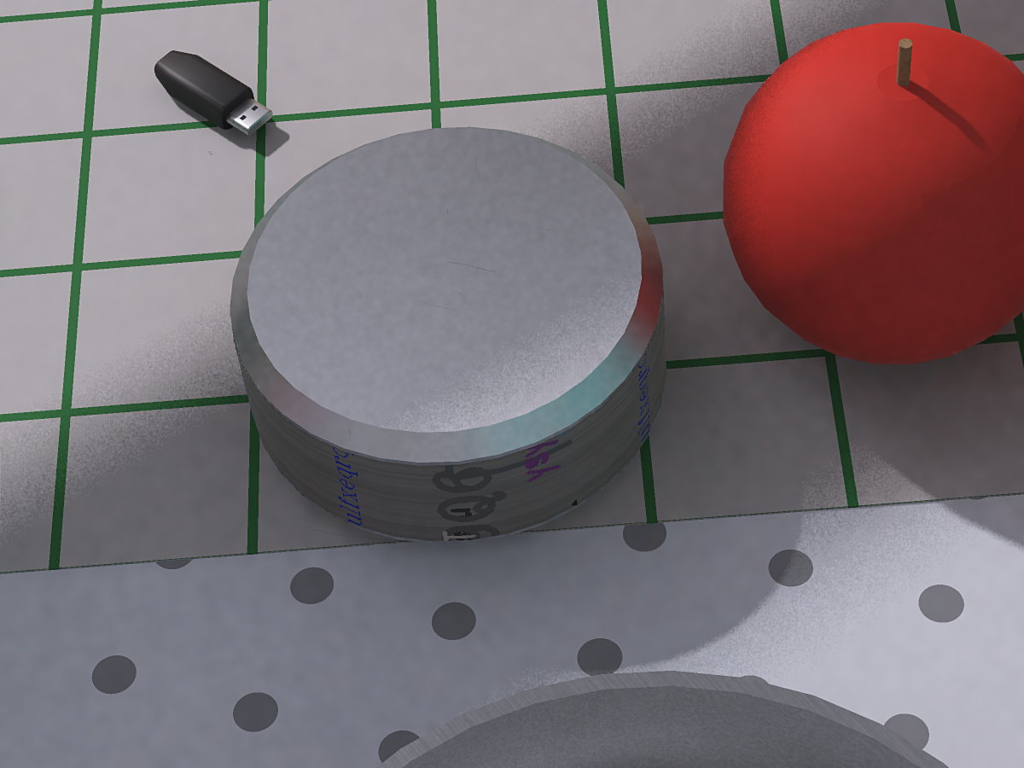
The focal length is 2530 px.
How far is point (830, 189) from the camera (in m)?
0.472
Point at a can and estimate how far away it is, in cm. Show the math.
Pixel: (451, 334)
Edges: (234, 344), (664, 326)
Size in pixels = sqrt((664 - 234)**2 + (344 - 326)**2) = 430 px
True size ~ 8.3 cm
Distance from the camera = focal length * true size / size in pixels = 2530 * 8.3 / 430 = 48.8 cm
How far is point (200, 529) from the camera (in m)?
0.502
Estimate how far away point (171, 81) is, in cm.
56.9
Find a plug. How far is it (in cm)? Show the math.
Pixel: (211, 92)
Edges: (198, 113), (224, 72)
Size in pixels = sqrt((224 - 198)**2 + (113 - 72)**2) = 49 px
True size ~ 1.1 cm
Distance from the camera = focal length * true size / size in pixels = 2530 * 1.1 / 49 = 56.8 cm
